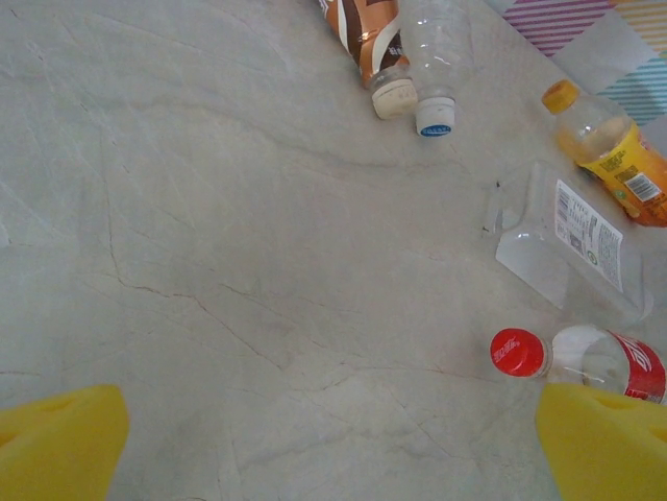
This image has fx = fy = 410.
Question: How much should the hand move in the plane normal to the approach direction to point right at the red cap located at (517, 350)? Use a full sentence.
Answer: To line the gripper up with the red cap located at (517, 350) in its own frame, it should move 118 millimeters to the right and 94 millimeters down.

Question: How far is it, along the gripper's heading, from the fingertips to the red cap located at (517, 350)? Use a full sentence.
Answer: In the gripper's forward direction, the gap from the tips to the red cap located at (517, 350) measures 133 millimeters.

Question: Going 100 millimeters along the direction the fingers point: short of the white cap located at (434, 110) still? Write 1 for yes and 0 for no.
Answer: 1

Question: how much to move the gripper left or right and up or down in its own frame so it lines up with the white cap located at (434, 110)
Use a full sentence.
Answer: To center the white cap located at (434, 110) on the tool axis, the gripper moves 83 millimeters to the right and 32 millimeters up.

